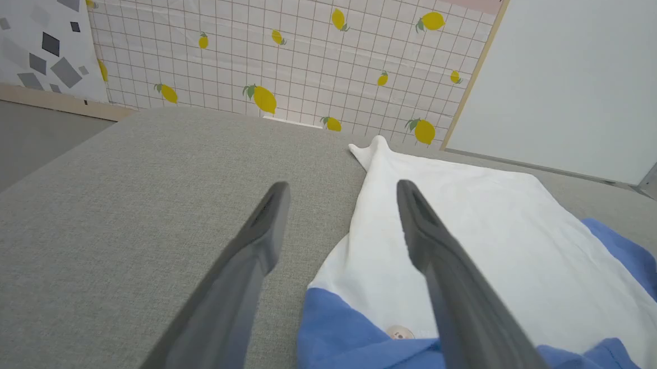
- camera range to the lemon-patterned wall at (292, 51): 869 mm
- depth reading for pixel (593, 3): 846 mm
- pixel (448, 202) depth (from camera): 349 mm
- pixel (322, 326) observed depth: 193 mm
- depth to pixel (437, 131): 999 mm
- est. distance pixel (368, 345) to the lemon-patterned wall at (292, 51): 883 mm
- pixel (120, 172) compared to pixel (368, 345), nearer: pixel (368, 345)
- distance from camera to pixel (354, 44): 844 mm
